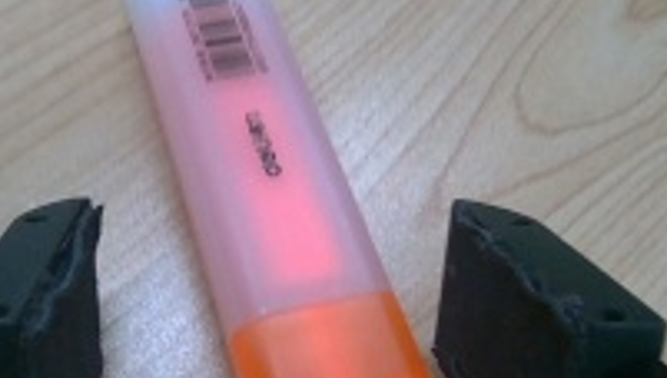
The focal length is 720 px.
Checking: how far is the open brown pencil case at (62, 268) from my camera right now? There isn't an open brown pencil case in this view.
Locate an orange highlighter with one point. (296, 300)
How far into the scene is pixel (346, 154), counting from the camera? 0.134 m
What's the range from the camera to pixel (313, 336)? 0.095 m
